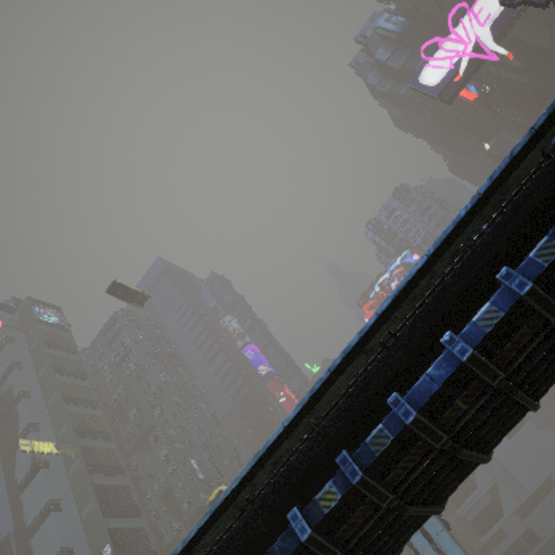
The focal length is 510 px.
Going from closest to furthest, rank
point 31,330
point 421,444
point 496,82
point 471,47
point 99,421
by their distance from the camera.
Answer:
point 421,444, point 471,47, point 99,421, point 496,82, point 31,330

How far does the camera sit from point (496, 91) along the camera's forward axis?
78.4 metres

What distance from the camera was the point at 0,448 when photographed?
66.5 metres

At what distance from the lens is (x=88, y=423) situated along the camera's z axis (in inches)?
2654

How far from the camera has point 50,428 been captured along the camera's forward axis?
6608 centimetres

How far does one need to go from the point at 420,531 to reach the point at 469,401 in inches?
1010

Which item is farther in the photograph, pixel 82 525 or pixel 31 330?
pixel 31 330

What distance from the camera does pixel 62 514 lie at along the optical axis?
5575 centimetres

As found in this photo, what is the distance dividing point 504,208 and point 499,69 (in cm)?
7503

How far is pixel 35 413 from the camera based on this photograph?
66.7 metres

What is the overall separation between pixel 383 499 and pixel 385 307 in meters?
3.16

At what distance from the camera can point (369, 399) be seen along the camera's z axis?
8454 mm

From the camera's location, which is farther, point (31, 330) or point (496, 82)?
point (31, 330)

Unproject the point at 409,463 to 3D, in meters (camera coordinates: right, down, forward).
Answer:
(2.17, 3.05, 8.09)

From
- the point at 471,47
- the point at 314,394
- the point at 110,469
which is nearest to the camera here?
the point at 314,394

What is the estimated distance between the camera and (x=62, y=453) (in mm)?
63008

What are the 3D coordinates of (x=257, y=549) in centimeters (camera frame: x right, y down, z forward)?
(-34, 495, 906)

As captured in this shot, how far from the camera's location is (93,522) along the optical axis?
181 feet

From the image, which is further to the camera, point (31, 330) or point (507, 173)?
point (31, 330)

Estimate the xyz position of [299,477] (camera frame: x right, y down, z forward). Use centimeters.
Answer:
(40, 351, 872)

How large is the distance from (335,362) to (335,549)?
10.2 ft

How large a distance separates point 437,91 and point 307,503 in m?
55.3

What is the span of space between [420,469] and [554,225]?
4.45m
